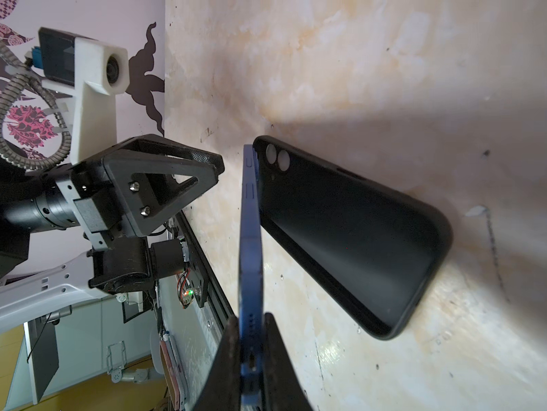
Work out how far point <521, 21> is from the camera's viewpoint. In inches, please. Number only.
3.3

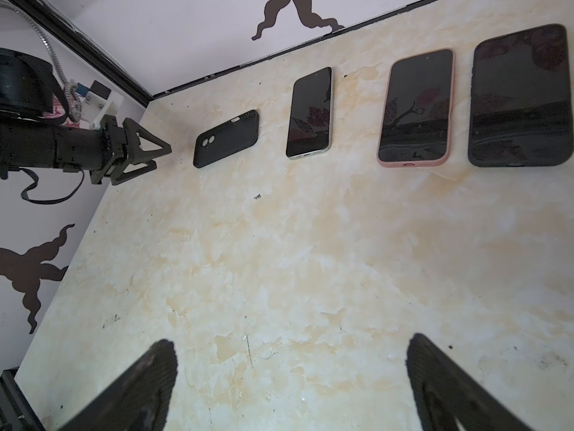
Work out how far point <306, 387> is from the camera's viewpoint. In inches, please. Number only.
10.2

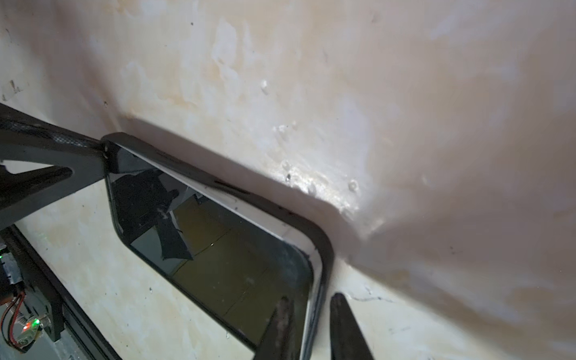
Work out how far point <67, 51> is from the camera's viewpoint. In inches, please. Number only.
7.4

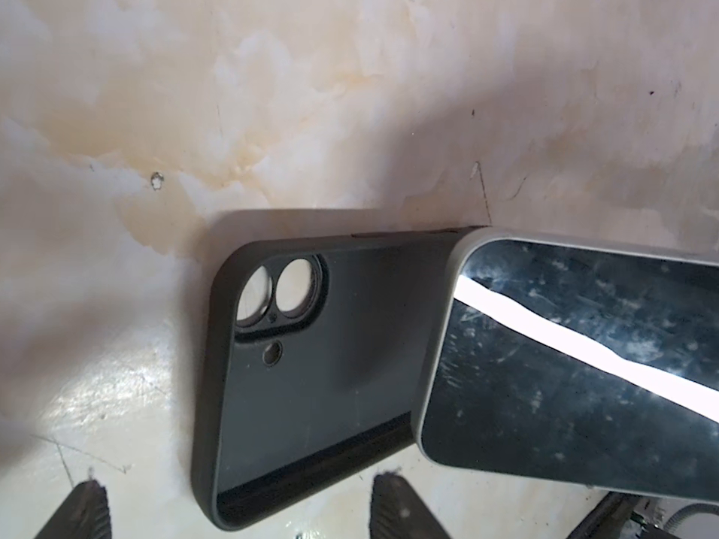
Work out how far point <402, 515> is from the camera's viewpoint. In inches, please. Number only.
3.5

